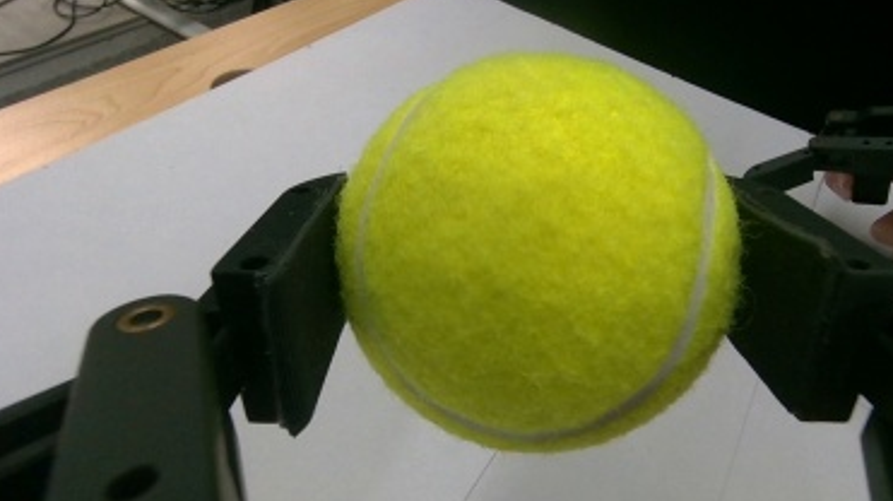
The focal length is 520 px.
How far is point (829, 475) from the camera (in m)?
0.245
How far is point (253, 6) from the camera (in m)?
1.868
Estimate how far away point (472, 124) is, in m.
0.079
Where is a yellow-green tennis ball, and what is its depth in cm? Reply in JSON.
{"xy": [537, 222], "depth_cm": 7.6}
